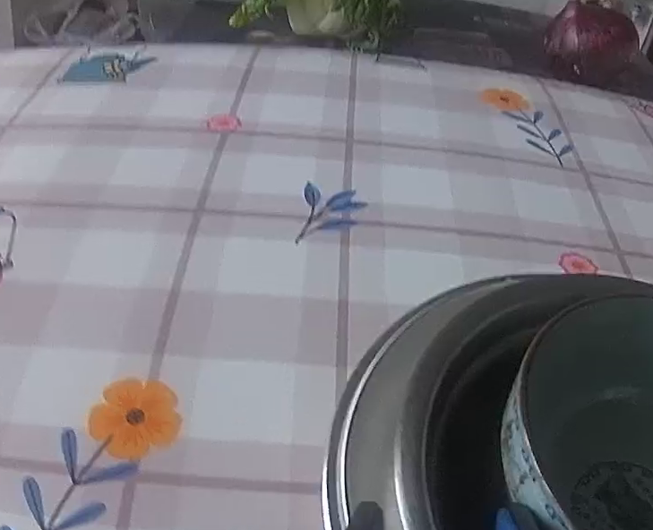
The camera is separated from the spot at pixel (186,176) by 355 millimeters.
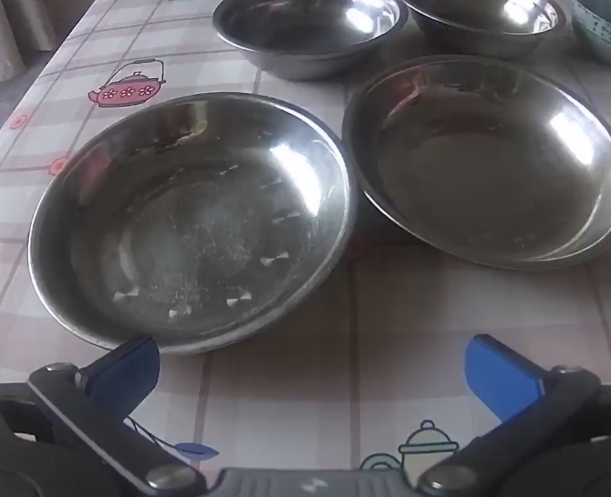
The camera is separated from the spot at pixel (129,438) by 71 millimeters.
